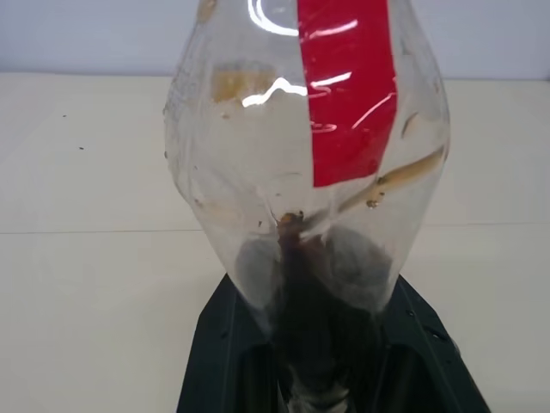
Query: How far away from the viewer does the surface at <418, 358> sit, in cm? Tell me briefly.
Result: Looks like 6.2 cm.
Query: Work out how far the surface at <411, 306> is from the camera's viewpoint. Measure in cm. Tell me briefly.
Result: 7.2 cm from the camera.
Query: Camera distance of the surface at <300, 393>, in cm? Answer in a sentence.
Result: The depth is 6.7 cm.
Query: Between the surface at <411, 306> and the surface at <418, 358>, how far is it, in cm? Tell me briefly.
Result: About 1.2 cm.
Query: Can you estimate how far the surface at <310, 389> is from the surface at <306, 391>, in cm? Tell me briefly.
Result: About 0.1 cm apart.
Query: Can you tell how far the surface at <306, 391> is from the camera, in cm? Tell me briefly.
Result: Around 6.7 cm.
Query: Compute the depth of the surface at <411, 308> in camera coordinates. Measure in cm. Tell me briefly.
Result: 7.2 cm from the camera.
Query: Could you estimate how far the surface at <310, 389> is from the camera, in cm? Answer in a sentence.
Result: I'd estimate 6.7 cm.
